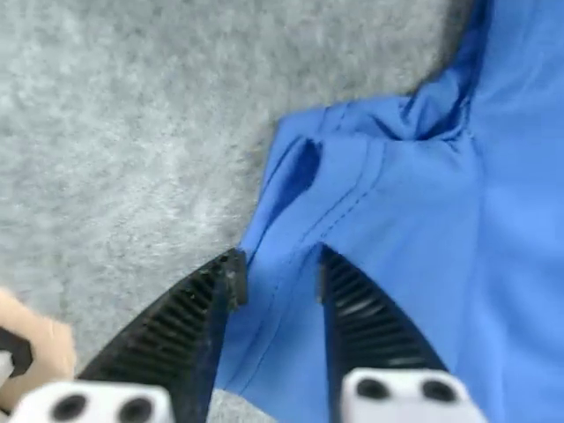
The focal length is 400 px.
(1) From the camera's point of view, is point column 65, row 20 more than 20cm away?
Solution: nope
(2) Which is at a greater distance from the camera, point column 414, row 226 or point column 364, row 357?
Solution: point column 414, row 226
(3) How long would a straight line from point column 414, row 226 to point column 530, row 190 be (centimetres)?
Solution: 3.7
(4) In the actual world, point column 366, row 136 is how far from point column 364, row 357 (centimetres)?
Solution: 6.6
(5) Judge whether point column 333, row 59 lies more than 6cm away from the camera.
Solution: yep
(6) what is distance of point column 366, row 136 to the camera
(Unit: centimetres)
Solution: 12.3
